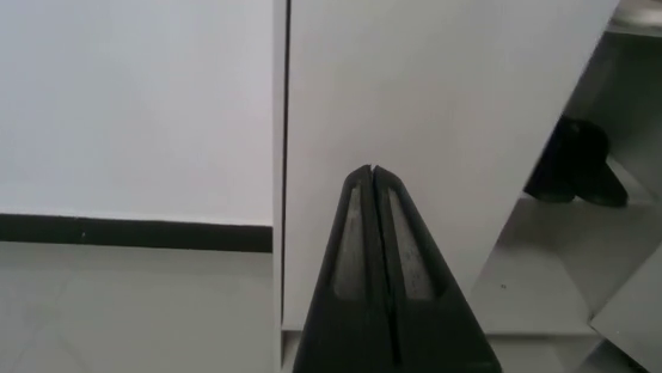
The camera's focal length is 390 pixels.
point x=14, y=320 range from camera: 61 cm.
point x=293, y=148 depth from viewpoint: 31 cm.
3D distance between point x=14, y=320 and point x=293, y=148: 60 cm.
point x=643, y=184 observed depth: 49 cm.
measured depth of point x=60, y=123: 58 cm.
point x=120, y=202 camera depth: 67 cm.
